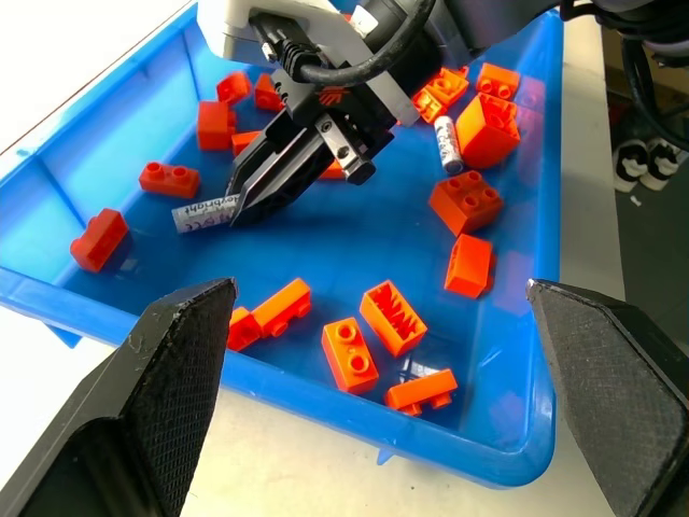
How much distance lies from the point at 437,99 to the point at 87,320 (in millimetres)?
261

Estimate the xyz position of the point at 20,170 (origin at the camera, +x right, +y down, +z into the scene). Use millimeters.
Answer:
(-128, -35, 167)

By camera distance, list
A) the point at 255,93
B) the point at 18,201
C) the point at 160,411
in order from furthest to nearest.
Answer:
the point at 255,93
the point at 18,201
the point at 160,411

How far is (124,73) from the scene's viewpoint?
0.205 metres

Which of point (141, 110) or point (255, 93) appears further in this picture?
point (255, 93)

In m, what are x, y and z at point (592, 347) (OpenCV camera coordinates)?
(0.043, 0.015, 0.074)

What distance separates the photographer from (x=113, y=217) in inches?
8.13

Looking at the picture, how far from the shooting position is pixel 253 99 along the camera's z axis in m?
0.292

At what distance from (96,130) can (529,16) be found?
7.90 inches

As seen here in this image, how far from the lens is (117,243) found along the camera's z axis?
0.706ft

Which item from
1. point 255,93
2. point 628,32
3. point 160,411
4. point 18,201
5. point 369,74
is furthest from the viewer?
point 255,93

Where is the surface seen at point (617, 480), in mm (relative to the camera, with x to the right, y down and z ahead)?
(43, 35, 67)

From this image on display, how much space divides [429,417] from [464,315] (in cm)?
5.9

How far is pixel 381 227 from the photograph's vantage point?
245 mm

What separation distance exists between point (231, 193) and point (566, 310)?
0.187m

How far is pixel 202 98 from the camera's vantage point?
27.1 centimetres

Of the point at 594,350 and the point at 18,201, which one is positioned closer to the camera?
the point at 594,350

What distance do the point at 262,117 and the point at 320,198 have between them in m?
0.078

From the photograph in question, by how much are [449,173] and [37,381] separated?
9.63 inches

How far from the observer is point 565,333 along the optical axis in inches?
3.28

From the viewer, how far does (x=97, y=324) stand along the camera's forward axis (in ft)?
0.456

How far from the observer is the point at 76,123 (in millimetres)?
185

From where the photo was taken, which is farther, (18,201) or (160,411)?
(18,201)
